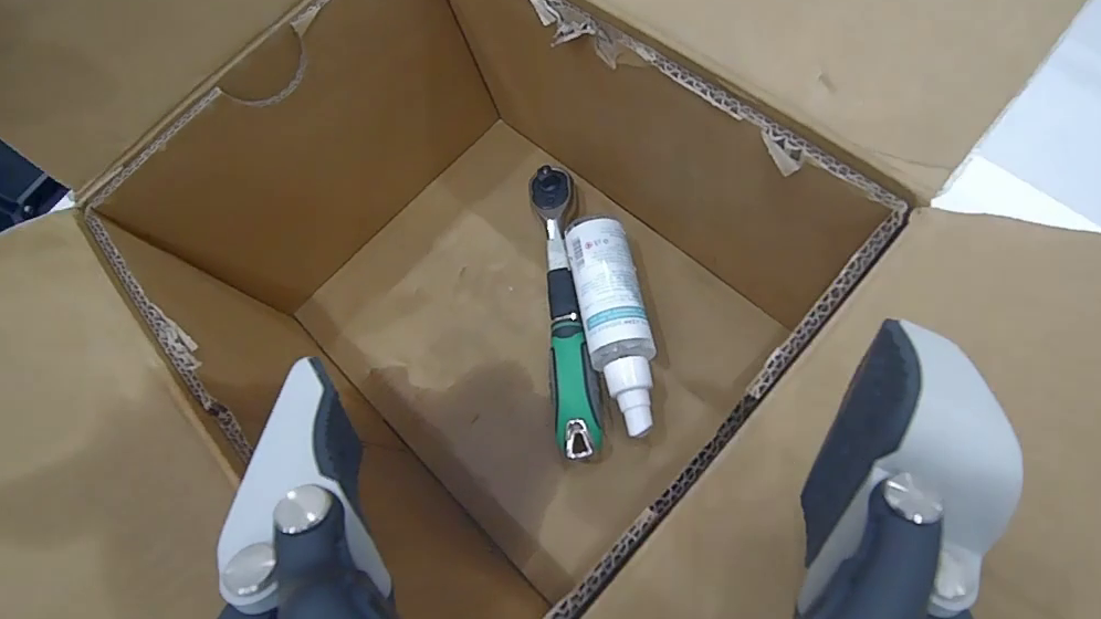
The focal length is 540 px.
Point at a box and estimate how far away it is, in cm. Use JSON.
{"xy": [759, 17], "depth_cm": 21.2}
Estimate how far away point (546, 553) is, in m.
0.308
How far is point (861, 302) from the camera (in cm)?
17.6
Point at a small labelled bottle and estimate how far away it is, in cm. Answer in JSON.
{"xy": [597, 248], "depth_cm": 31.8}
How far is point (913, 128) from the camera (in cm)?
19.0
